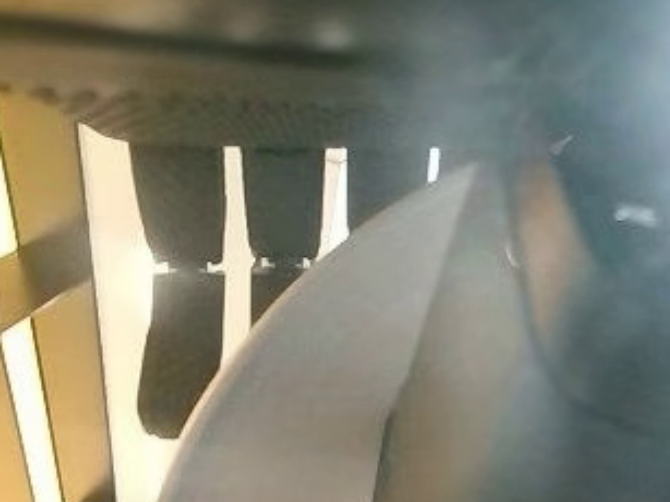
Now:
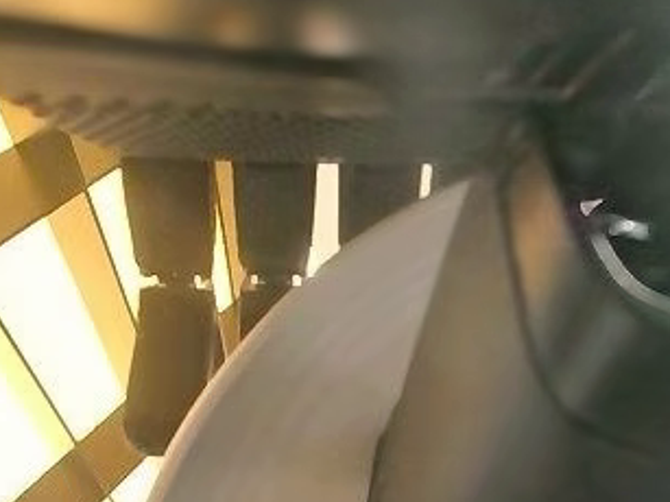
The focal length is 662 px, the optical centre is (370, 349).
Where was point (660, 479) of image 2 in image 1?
on the gripper
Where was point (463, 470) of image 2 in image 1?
moved
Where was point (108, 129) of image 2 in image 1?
on the gripper
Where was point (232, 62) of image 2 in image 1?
on the gripper
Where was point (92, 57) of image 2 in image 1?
on the gripper
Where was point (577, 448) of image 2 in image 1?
on the gripper
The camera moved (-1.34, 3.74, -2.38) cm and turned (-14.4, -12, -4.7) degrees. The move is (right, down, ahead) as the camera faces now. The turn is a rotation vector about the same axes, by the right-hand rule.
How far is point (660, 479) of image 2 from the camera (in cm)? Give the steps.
In image 1: it moves with the camera, so can't triangulate
Depth ≈ 6.1 cm
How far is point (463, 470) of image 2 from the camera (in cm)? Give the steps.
In image 1: it moved, so can't triangulate
Depth ≈ 6.9 cm
